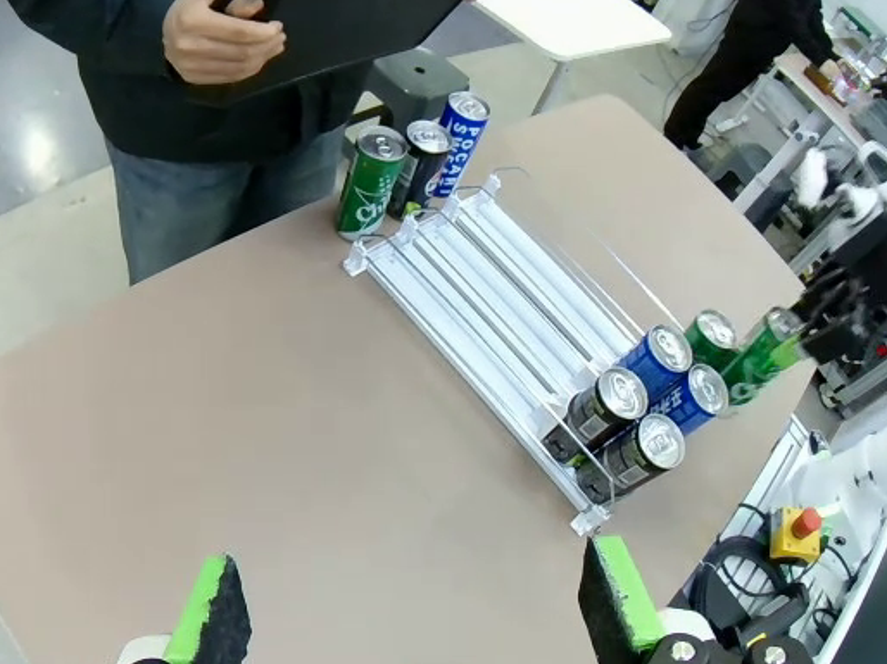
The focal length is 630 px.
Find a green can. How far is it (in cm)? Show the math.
Pixel: (383, 147)
Endpoints: (348, 178), (391, 191)
Size in pixels = √((391 - 348)² + (191 - 178)²) = 45 px
Actual size ≈ 4.6 cm
Distance = focal length · actual size / size in pixels = 630 · 4.6 / 45 = 64.4 cm
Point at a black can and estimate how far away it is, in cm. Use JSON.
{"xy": [616, 397], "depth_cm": 51.9}
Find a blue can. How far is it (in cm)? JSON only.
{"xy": [463, 119], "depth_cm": 64.6}
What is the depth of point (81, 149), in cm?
178.7
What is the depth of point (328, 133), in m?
0.82
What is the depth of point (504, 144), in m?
0.84
